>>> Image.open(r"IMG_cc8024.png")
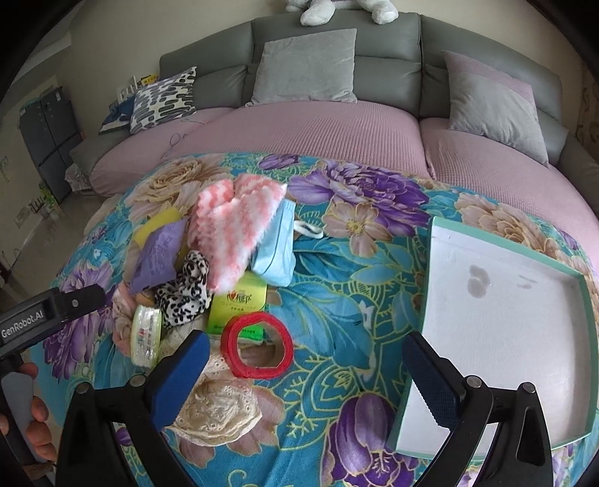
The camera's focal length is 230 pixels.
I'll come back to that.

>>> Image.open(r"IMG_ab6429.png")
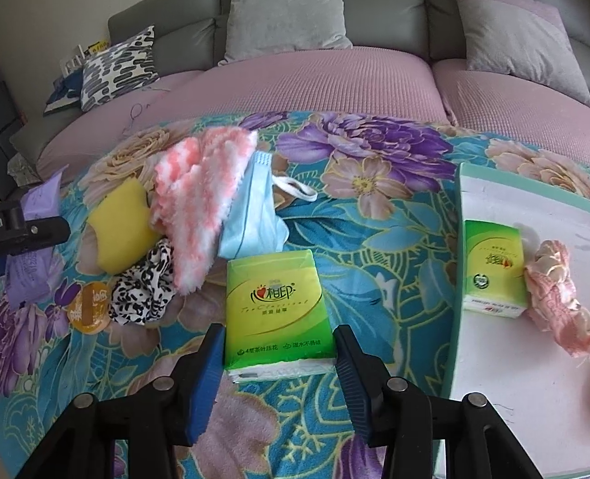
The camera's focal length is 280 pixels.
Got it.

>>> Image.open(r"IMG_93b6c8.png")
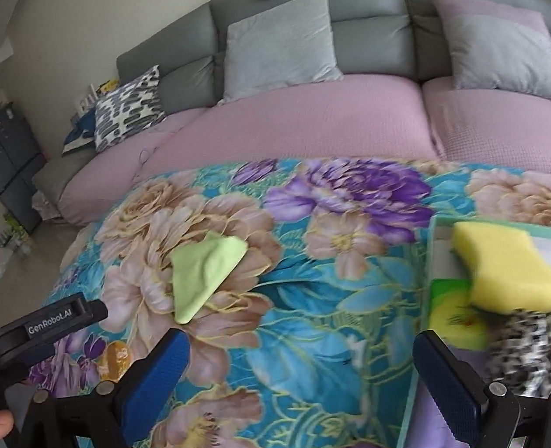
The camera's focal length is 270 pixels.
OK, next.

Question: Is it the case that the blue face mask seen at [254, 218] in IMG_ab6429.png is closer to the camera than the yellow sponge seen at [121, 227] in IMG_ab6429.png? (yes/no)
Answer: yes

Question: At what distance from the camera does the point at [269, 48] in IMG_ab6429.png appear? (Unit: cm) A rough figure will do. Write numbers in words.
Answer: sixty-seven centimetres

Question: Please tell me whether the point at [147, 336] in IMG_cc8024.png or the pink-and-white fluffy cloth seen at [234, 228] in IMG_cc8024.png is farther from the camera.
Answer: the pink-and-white fluffy cloth seen at [234, 228] in IMG_cc8024.png

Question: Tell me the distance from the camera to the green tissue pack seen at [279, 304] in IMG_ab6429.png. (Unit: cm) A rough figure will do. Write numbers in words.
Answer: twelve centimetres

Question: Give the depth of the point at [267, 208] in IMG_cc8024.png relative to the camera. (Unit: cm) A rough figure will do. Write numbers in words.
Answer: nineteen centimetres

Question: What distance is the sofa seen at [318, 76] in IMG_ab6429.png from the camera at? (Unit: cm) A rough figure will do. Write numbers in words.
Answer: forty-eight centimetres

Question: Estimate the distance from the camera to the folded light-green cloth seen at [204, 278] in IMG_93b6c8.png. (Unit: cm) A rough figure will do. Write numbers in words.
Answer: twenty-six centimetres

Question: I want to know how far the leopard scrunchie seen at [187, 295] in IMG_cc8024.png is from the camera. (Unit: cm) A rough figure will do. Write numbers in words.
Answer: fifteen centimetres

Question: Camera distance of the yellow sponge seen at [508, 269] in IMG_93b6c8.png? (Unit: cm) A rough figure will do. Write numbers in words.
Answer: twelve centimetres

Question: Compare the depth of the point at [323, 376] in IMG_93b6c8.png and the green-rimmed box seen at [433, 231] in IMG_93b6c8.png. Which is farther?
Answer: the green-rimmed box seen at [433, 231] in IMG_93b6c8.png

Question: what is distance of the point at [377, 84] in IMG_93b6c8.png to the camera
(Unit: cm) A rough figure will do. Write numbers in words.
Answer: sixty-two centimetres

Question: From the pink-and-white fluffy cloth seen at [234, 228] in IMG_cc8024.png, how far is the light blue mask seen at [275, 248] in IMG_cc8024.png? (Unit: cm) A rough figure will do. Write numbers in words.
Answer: four centimetres

